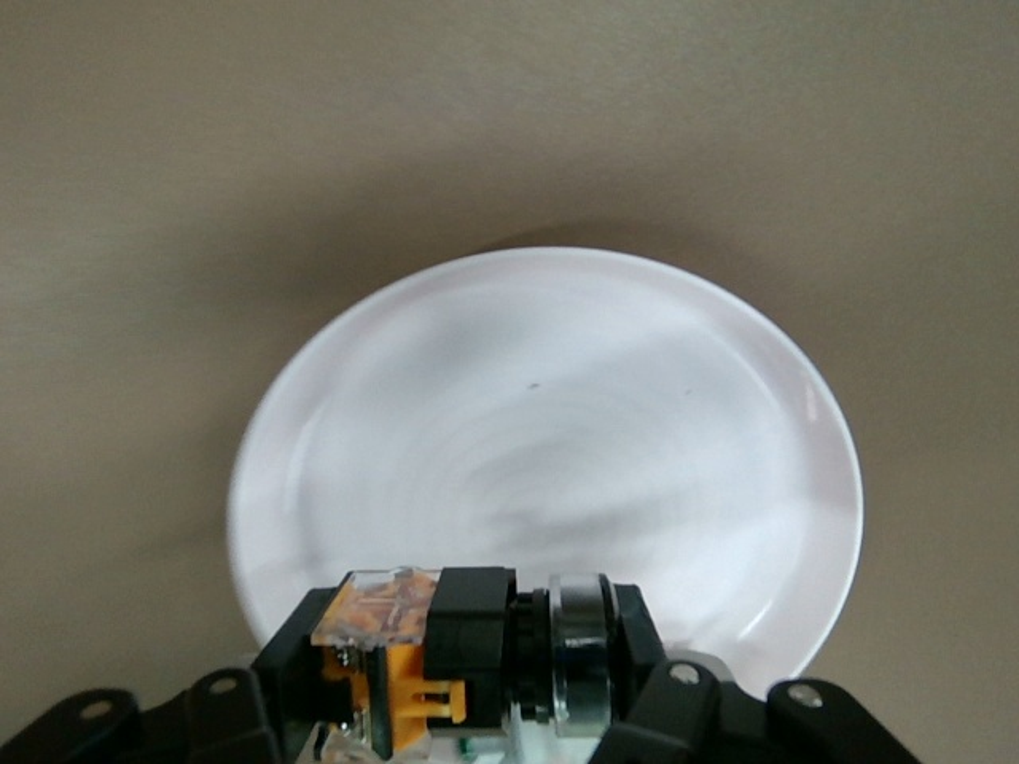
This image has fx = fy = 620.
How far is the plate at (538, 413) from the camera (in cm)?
17.8
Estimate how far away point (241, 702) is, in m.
0.104
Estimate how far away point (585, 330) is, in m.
0.173
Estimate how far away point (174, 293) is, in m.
0.175
